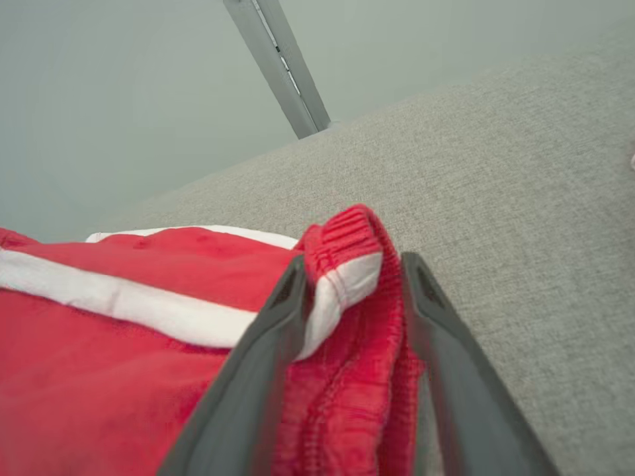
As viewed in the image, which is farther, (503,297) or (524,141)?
(524,141)

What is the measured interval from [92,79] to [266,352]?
0.668 m

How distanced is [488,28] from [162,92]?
1.762 ft

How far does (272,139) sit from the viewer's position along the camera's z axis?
24.23 inches

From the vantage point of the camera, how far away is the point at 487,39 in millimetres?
484

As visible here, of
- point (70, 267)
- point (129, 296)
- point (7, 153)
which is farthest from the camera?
point (7, 153)

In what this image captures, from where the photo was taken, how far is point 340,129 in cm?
28.4

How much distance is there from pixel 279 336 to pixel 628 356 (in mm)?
99

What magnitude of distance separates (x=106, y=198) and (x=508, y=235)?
0.808m

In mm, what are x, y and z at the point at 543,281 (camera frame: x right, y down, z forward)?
(80, 16, 109)

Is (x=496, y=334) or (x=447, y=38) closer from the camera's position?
(x=496, y=334)

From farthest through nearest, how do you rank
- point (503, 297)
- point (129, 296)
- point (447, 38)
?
point (447, 38) > point (129, 296) > point (503, 297)

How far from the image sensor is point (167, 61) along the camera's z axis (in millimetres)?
532

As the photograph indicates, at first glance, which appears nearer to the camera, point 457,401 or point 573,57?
point 457,401

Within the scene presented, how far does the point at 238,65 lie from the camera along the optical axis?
530 mm

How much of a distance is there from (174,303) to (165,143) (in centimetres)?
57.3

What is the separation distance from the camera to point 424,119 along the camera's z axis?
224mm

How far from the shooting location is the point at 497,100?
204mm

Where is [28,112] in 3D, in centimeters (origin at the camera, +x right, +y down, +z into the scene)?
(-51.8, -22.5, 60.4)

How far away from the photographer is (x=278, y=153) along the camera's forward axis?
30.5 cm

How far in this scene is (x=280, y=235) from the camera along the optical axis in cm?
19.1

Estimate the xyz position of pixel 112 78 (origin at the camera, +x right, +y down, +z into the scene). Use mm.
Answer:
(-339, -264, 556)

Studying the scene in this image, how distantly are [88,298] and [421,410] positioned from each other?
0.558ft
